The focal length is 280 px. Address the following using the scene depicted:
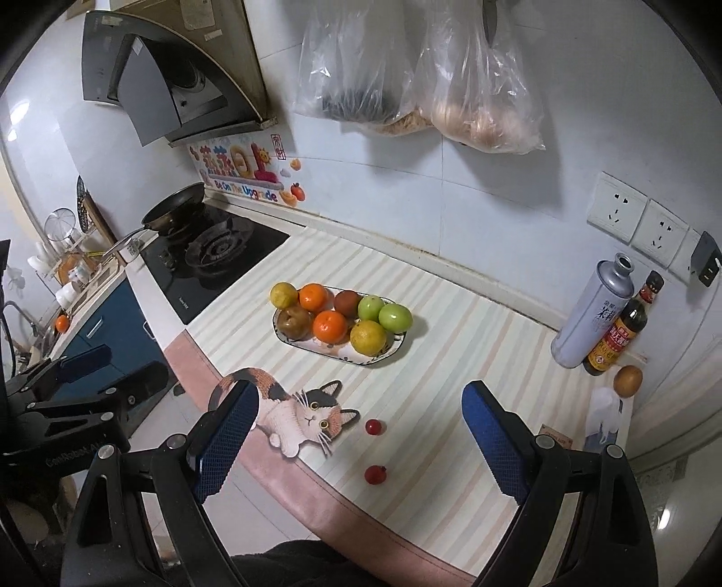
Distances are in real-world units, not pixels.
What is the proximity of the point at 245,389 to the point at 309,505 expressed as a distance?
36.6 centimetres

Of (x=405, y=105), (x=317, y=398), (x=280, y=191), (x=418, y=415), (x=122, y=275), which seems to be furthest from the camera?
(x=122, y=275)

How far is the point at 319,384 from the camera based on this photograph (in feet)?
1.591

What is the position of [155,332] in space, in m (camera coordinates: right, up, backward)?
(-0.573, -0.071, -0.629)

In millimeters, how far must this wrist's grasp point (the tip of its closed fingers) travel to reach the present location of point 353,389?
358

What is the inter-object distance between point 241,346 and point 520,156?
2.071ft

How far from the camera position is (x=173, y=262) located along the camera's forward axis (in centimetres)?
78.9

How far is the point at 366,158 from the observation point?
0.518 m

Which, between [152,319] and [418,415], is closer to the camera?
[418,415]

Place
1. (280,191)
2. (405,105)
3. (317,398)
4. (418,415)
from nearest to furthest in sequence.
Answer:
(405,105), (418,415), (317,398), (280,191)

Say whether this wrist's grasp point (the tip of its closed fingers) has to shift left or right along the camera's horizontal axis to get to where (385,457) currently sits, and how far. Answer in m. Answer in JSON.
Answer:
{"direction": "right", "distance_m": 0.040}

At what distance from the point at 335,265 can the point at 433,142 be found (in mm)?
380

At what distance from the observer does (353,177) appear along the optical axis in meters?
0.582

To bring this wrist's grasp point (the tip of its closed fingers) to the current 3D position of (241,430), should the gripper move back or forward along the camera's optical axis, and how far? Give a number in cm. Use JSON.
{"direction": "back", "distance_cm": 3.4}

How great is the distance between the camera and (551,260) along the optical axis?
1.327 feet

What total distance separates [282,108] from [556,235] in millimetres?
647

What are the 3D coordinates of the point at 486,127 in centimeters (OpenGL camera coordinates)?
(14.7, 20.7, -24.8)

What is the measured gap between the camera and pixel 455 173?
0.423m

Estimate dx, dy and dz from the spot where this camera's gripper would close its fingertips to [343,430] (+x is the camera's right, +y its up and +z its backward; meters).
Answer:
(-0.027, -0.165, -0.296)

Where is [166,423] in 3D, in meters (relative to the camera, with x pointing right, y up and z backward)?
(-1.121, -0.677, -1.233)

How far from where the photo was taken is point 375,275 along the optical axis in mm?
645

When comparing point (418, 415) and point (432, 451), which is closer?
point (432, 451)

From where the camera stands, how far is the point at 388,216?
60.5cm

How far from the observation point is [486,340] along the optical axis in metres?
0.493

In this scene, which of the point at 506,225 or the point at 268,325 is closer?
the point at 506,225

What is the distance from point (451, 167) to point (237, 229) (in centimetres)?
69.0

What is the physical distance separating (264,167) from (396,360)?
694mm
